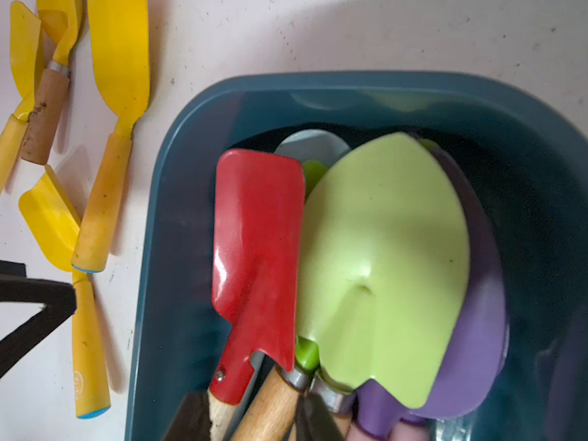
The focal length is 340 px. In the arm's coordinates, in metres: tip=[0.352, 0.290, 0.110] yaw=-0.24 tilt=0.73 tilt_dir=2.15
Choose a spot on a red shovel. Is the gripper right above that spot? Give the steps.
Red shovel: at (260, 191)
Where the gripper would land: (340, 347)
Gap right in the image ≈ -0.035 m
Gap up in the image ≈ 0.063 m
Image right, in the arm's axes = (cos(yaw), sin(yaw)) = (cos(-0.24), sin(-0.24)) = (0.971, -0.238)
Image up, in the arm's axes = (-sin(yaw), cos(yaw)) = (0.238, 0.971)
Move = gap right × image right + gap up × image up = -0.035 × (0.971, -0.238) + 0.063 × (0.238, 0.971) = (-0.019, 0.070) m
Target = tip + move = (0.352, 0.290) + (-0.019, 0.070) = (0.333, 0.360) m
Length of the move = √((-0.019)² + 0.070²) = 0.073 m
Lined up (within 0.02 m)? 0.073 ≥ 0.02, so no
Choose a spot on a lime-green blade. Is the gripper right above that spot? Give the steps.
Lime-green blade: at (386, 245)
Where the gripper would land: (340, 347)
Gap right in the image ≈ 0.021 m
Gap up in the image ≈ 0.041 m
Image right, in the arm's axes = (cos(yaw), sin(yaw)) = (cos(-0.24), sin(-0.24)) = (0.971, -0.238)
Image up, in the arm's axes = (-sin(yaw), cos(yaw)) = (0.238, 0.971)
Move = gap right × image right + gap up × image up = 0.021 × (0.971, -0.238) + 0.041 × (0.238, 0.971) = (0.030, 0.035) m
Target = tip + move = (0.352, 0.290) + (0.030, 0.035) = (0.382, 0.325) m
Length of the move = √(0.030² + 0.035²) = 0.046 m
Lined up (within 0.02 m)? 0.046 ≥ 0.02, so no
